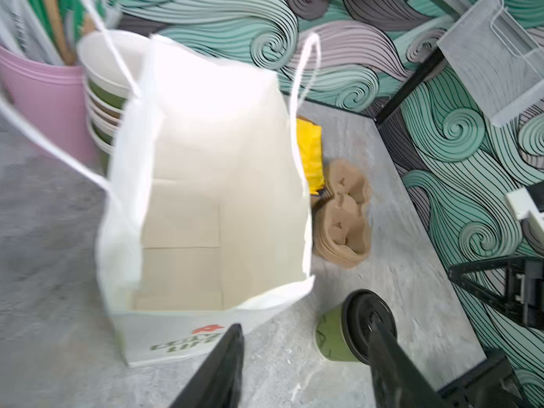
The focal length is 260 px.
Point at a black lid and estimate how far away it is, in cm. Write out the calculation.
Position in the image: (365, 310)
Edges: (346, 340), (385, 304)
Size in the image = √((385 − 346)² + (340 − 304)²) = 53 px
Physical size ≈ 7.7 cm
Depth = focal length × physical size ÷ size in the image = 260 × 7.7 ÷ 53 = 37.8 cm
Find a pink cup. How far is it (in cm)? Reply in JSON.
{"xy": [46, 88], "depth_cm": 29.0}
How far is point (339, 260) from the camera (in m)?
0.463
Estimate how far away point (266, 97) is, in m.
0.271
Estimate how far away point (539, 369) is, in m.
0.579
